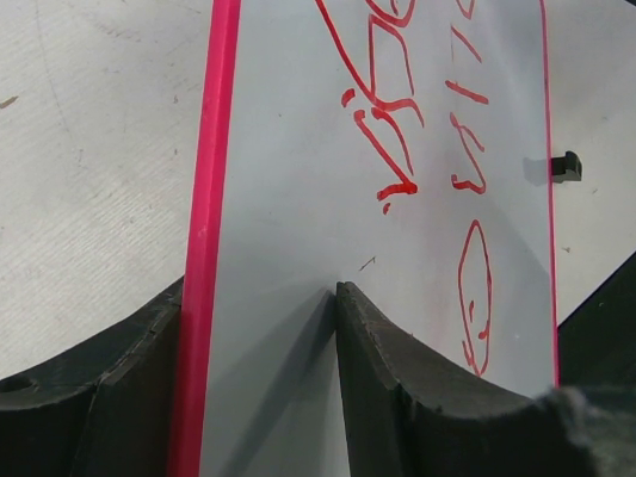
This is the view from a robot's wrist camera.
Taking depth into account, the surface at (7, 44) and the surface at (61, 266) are 140 mm apart.
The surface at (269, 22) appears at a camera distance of 143 mm.
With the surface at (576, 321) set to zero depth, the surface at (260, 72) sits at -246 mm.
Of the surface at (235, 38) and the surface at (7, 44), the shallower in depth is the surface at (235, 38).
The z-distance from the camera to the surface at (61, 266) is 302 mm.
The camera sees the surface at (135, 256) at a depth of 312 mm.
